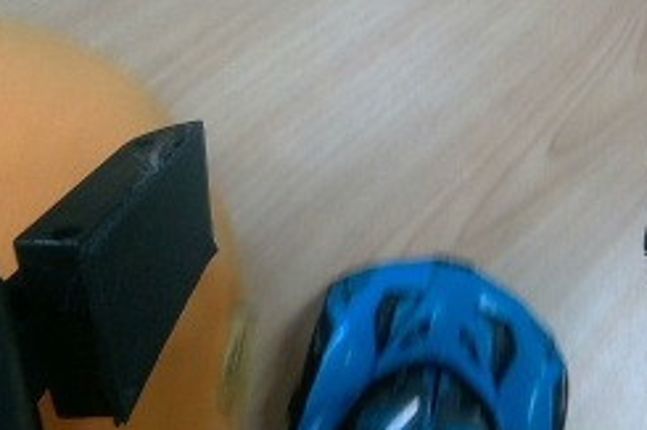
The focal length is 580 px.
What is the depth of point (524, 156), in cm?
20.4
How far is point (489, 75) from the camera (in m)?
0.221
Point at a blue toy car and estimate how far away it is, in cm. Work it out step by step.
Position in the image: (434, 381)
Endpoints: (307, 357), (561, 357)
Span in the image = 561 - 307 = 254 px
Actual span ≈ 6.6 cm
Distance = focal length × actual span / span in the image = 580 × 6.6 / 254 = 15.1 cm
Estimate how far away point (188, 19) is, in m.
0.226
